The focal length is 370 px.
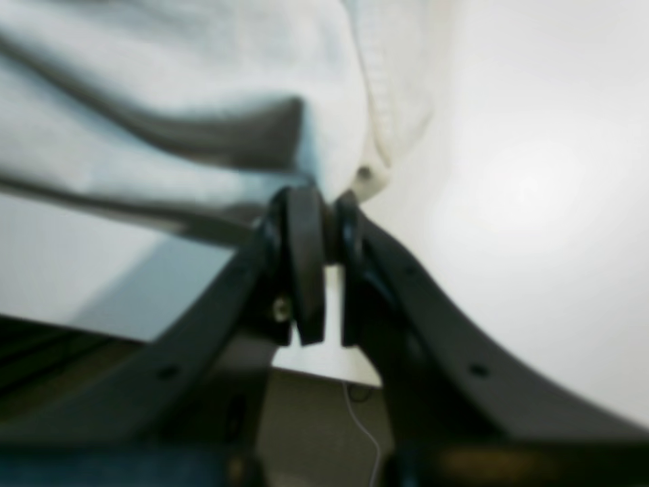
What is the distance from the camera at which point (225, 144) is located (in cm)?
12.7

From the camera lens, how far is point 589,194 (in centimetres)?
15.3

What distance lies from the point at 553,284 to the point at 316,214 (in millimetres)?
112

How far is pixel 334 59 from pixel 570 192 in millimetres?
111

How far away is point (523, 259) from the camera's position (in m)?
0.151

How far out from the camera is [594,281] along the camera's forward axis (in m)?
0.153

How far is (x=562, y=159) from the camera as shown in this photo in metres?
0.152

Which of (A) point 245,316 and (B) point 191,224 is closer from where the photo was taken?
(A) point 245,316

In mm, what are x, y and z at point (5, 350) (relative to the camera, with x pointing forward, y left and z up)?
(388, 337, -112)

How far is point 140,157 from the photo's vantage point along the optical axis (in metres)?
0.127

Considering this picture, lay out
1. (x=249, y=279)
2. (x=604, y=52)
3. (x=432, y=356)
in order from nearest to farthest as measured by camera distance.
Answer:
(x=432, y=356)
(x=249, y=279)
(x=604, y=52)

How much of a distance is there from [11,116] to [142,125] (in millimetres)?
43

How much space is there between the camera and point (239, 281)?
0.265 ft

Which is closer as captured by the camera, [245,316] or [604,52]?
[245,316]

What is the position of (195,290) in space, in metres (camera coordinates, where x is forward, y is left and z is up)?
(0.144, 0.050, -0.018)

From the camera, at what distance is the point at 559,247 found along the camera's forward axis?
15.2cm

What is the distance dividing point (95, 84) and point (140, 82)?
14 millimetres

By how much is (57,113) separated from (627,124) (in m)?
0.221

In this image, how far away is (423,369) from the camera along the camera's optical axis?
6.4 cm

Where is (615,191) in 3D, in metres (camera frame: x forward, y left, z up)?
(0.154, -0.122, 0.022)

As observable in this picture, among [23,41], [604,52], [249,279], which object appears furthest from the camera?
[604,52]
